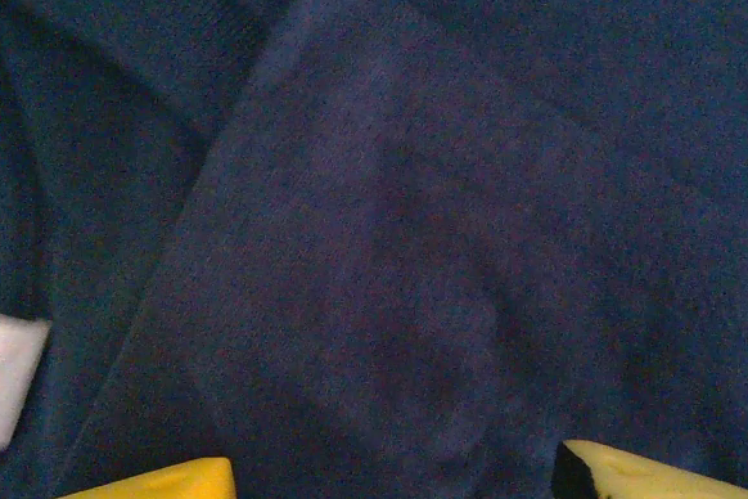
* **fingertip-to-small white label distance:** 0.08 m
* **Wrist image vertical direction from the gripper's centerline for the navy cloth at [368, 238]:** Up
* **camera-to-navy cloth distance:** 0.10 m
